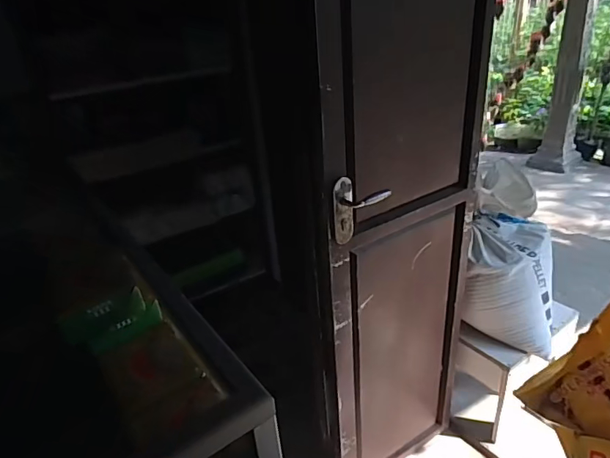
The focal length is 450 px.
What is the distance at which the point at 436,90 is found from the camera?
99.6cm

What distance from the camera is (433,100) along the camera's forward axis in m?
1.000

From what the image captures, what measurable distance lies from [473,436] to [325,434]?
1.724 feet

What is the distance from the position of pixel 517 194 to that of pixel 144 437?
3.604 ft

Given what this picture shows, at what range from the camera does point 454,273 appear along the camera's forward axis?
1.239 metres

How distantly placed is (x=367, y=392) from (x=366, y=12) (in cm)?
94.1

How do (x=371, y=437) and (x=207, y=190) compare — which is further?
(x=207, y=190)

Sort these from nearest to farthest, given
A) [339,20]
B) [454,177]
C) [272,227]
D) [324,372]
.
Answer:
[339,20]
[454,177]
[324,372]
[272,227]

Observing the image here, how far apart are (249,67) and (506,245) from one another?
3.868 ft

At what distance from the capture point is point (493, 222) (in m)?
1.369

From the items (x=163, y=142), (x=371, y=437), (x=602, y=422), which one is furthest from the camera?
(x=163, y=142)

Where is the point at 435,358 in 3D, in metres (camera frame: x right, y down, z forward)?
(0.393, 0.392, 1.370)

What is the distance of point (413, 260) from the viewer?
114.4 cm

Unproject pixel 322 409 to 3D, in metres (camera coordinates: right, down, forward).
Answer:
(0.051, 0.543, 1.342)

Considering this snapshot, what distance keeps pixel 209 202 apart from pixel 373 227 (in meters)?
1.098

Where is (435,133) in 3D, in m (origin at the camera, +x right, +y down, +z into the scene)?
(0.297, -0.216, 1.029)

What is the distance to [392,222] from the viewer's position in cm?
105.2

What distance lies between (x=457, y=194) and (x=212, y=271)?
124.7 cm

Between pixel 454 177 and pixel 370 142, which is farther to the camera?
pixel 454 177

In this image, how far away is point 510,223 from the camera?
1389 millimetres

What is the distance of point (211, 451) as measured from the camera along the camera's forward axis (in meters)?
0.455

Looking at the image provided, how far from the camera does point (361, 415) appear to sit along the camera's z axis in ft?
4.152

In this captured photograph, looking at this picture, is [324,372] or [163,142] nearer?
[324,372]
